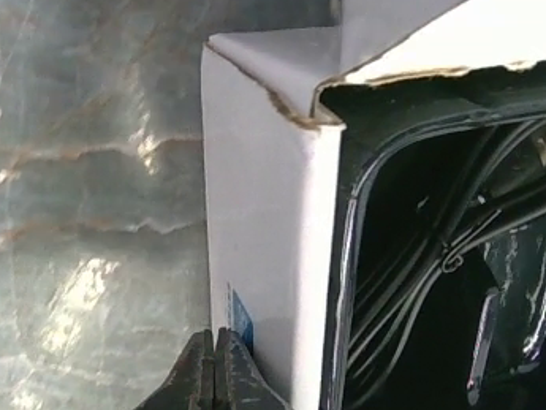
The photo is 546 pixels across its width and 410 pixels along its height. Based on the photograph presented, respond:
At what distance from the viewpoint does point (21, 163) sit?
0.139 m

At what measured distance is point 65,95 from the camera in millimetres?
137

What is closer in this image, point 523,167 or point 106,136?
point 106,136

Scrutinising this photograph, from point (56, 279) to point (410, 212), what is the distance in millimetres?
94

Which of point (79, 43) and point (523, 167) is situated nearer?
point (79, 43)

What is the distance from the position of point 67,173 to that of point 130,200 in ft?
0.056

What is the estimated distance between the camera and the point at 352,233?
10.3cm

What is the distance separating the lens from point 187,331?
6.90 inches

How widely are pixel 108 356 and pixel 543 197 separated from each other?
4.90 inches

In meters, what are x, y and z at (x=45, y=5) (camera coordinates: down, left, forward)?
(-0.041, 0.047, 0.129)

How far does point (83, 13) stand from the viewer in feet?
0.434

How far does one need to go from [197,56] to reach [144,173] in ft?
0.099

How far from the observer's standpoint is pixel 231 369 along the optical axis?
0.115 metres

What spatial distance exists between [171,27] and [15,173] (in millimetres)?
48

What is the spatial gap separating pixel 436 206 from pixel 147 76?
0.262 ft

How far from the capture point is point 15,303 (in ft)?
0.498

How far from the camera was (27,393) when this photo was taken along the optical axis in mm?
164

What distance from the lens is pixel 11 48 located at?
12.9 cm

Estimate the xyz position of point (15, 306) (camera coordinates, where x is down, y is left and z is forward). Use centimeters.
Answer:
(2.6, 6.6, 15.2)

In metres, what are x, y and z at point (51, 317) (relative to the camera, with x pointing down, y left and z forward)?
(0.029, 0.058, 0.157)
